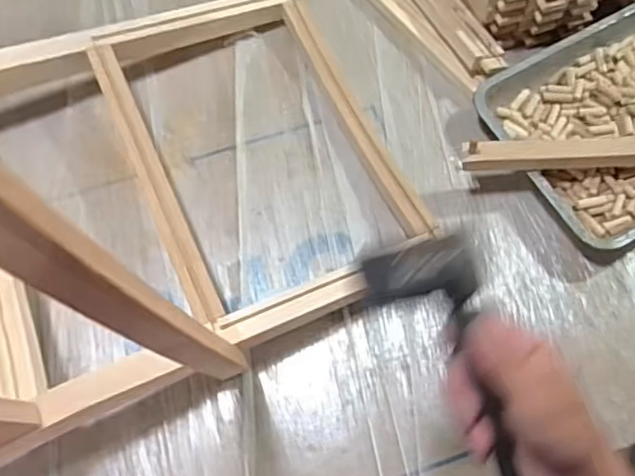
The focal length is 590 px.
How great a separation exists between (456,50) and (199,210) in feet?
1.383

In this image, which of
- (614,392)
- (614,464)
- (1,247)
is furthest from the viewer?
(614,392)

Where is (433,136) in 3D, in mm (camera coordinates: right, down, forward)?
(167, -144, 820)

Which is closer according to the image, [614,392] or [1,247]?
[1,247]

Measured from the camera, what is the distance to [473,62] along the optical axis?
0.801 m

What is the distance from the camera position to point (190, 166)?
0.845 m

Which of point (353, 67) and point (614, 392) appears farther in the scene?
point (353, 67)

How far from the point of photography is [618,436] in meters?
0.648

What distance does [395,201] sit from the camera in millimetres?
763

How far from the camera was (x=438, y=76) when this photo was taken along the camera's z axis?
84.8 centimetres

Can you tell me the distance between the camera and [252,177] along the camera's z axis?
2.719ft

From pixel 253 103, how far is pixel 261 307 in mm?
342

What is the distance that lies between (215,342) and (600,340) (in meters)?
0.465

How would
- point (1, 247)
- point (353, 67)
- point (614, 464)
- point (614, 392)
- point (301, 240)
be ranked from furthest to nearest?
1. point (353, 67)
2. point (301, 240)
3. point (614, 392)
4. point (614, 464)
5. point (1, 247)

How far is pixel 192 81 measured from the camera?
0.900 m

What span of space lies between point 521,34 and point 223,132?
462 mm

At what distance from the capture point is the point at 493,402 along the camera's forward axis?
1.250 ft

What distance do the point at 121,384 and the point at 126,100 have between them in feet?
1.199

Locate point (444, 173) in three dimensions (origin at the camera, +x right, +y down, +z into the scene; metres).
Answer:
(0.177, -0.089, 0.792)

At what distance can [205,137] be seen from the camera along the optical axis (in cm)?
85.9

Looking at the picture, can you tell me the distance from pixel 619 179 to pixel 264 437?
0.560 meters

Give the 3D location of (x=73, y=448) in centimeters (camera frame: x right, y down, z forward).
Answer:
(-27.1, 23.9, 70.9)

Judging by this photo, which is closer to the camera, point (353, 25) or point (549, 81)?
point (549, 81)
